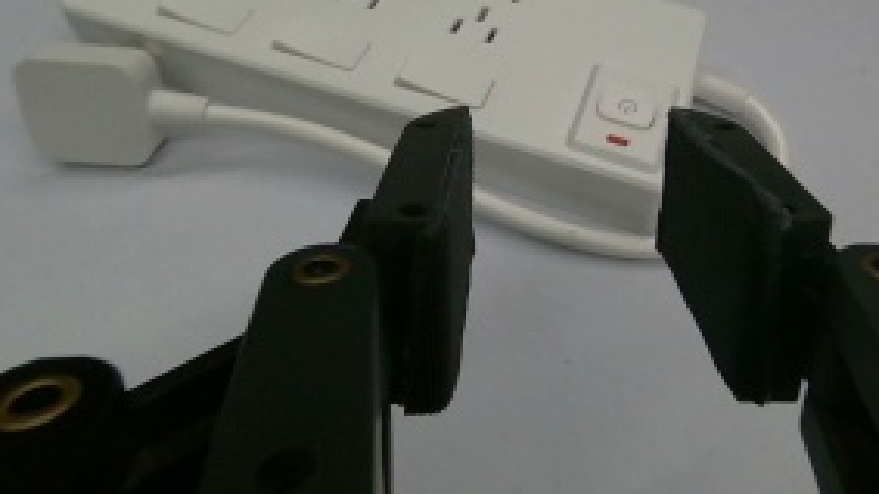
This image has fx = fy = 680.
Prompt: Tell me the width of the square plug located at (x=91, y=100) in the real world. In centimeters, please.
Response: Around 3.7 centimeters.

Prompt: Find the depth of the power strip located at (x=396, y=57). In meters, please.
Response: Around 0.222 meters.

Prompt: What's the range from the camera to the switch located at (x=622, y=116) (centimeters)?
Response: Around 21.1 centimeters.

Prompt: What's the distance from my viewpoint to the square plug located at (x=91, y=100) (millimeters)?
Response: Around 201 millimeters.

